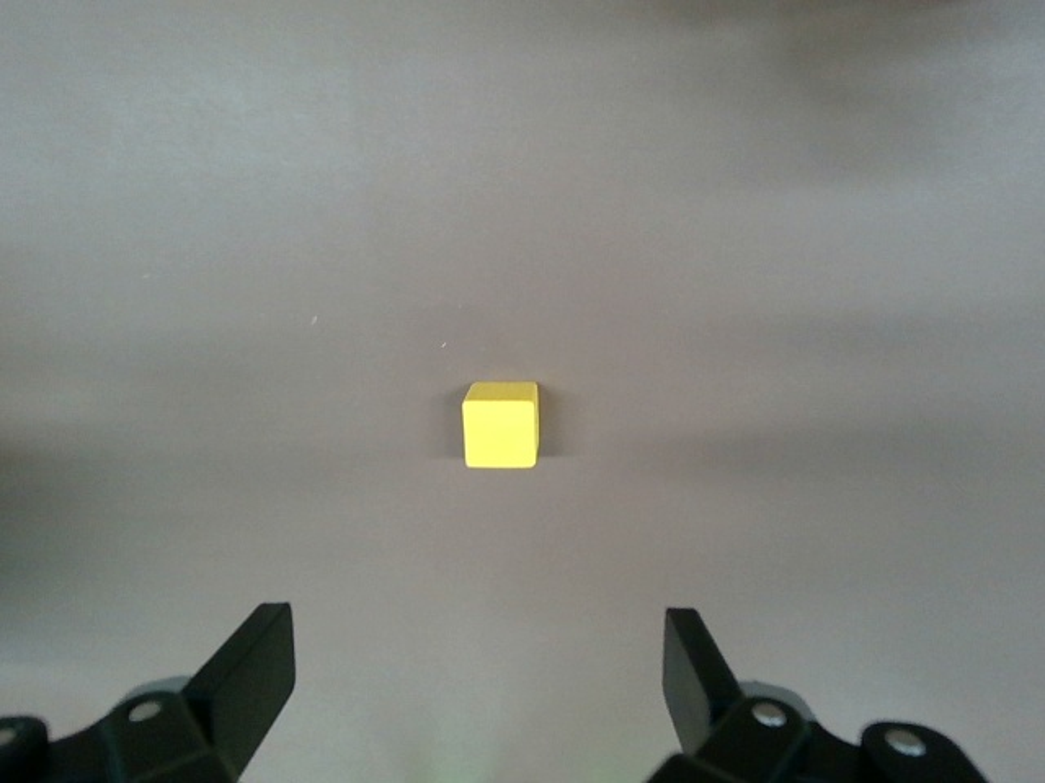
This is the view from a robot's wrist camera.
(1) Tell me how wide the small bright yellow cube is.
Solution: 50 millimetres
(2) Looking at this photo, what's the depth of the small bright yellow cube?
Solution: 431 millimetres
